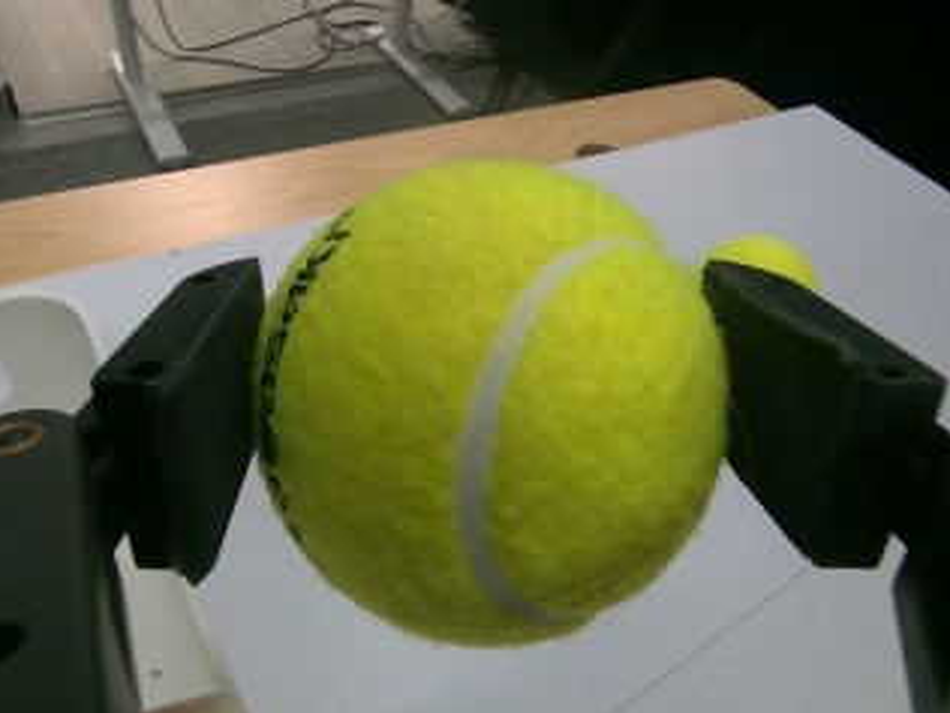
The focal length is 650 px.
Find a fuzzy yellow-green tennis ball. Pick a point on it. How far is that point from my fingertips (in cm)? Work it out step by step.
Where the fingertips would meet: pixel (467, 332), depth: about 10.8 cm
Fuzzy yellow-green tennis ball: pixel (488, 374), depth: about 6.0 cm
Ahead = object depth - fingertip depth = 6.0 - 10.8 = -4.8 cm
Right of the fingertips: about 0.0 cm
Down from the fingertips: about 0.6 cm
Total distance = sqrt(ahead^2 + right^2 + down^2) = sqrt((-4.8)^2 + 0.0^2 + 0.6^2) = 4.8 cm
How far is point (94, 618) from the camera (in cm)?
5.1
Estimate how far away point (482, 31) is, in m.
2.063
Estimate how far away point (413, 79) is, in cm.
191.7
